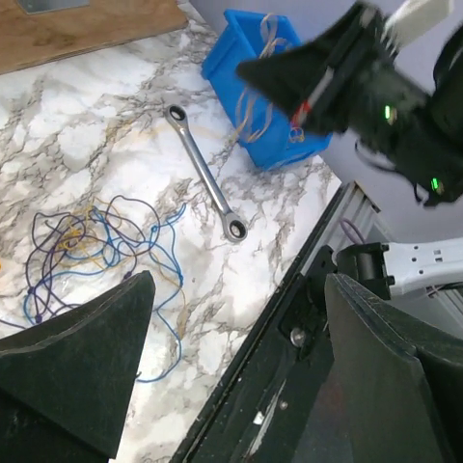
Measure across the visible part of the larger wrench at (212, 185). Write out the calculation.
Actual size ≈ 23.3 cm
Edge pixels: (172, 105), (240, 241)
Size in pixels = √((240 − 172)² + (241 − 105)²) = 152 px
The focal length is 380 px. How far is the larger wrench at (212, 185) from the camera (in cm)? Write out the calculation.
Depth = focal length × actual size ÷ size in pixels = 380 × 23.3 ÷ 152 = 58.2 cm
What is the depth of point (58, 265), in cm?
40.6
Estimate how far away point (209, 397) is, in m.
0.456
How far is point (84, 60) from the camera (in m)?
0.519
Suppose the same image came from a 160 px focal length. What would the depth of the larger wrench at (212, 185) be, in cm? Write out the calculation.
Depth = focal length × actual size ÷ size in pixels = 160 × 23.3 ÷ 152 = 24.5 cm
